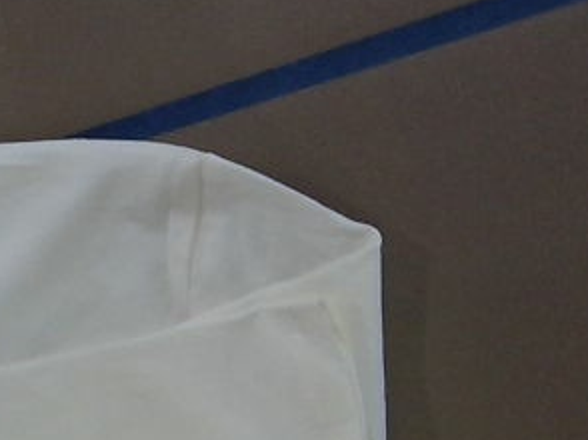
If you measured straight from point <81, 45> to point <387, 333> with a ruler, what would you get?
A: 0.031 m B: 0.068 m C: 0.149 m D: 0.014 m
C: 0.149 m
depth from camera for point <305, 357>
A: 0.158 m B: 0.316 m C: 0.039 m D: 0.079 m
B: 0.316 m
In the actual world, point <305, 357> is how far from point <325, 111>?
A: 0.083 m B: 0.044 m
A: 0.083 m
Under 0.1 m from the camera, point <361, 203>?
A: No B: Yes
A: No
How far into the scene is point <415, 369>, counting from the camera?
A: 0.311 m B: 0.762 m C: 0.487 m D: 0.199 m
A: 0.311 m
